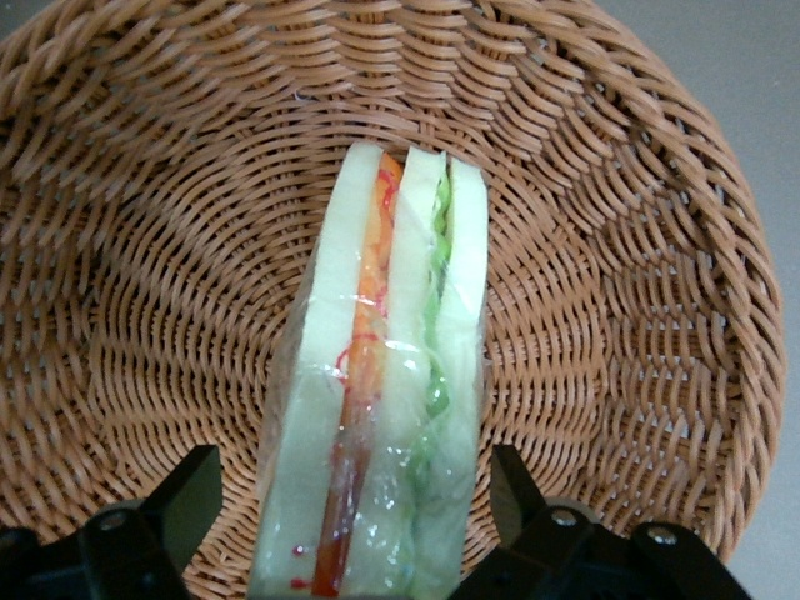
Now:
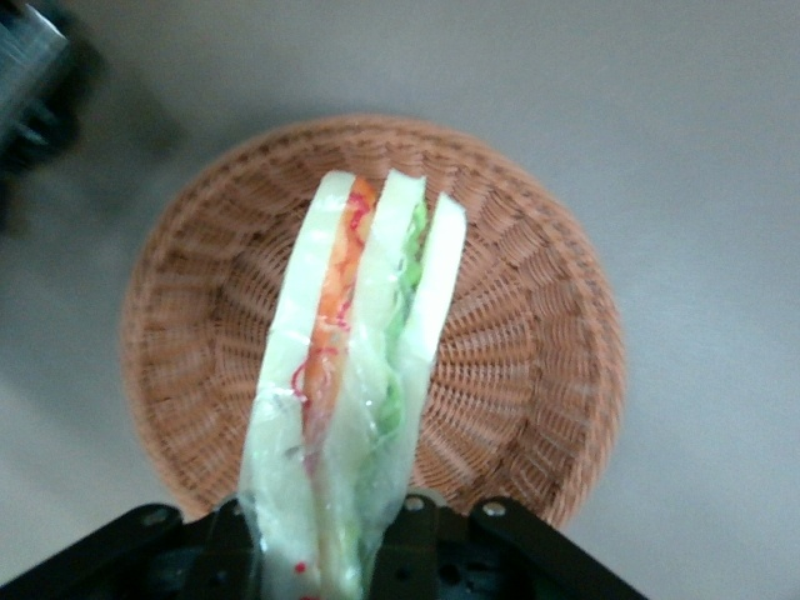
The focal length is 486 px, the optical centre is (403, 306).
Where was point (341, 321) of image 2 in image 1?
moved
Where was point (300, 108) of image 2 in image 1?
out of view
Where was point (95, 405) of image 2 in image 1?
out of view
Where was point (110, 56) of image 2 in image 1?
out of view
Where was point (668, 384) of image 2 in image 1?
[785, 419]
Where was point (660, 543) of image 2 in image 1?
out of view
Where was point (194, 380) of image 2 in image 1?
[47, 407]
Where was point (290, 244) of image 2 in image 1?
[219, 182]
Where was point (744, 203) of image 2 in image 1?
out of view
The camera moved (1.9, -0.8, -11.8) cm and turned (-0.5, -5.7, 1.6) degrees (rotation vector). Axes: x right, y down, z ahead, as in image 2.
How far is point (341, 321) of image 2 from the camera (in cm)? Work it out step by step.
Match in image 1: it moved, so can't triangulate
Depth ≈ 10.9 cm
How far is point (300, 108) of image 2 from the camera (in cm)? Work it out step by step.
Match in image 1: out of view, so can't triangulate
Depth ≈ 30.3 cm
